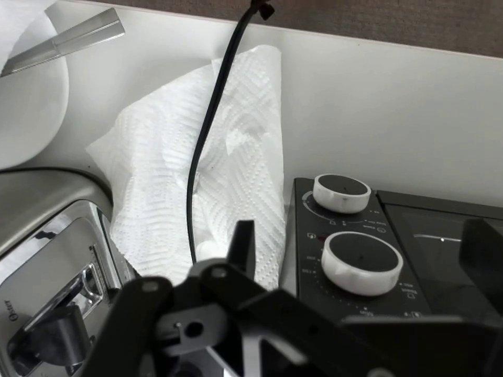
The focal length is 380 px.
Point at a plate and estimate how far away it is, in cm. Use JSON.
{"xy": [12, 127], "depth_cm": 32.4}
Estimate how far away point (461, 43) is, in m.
1.045
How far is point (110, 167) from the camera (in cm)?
32.7
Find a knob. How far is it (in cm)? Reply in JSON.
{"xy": [361, 261], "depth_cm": 19.7}
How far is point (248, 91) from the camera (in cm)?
30.4
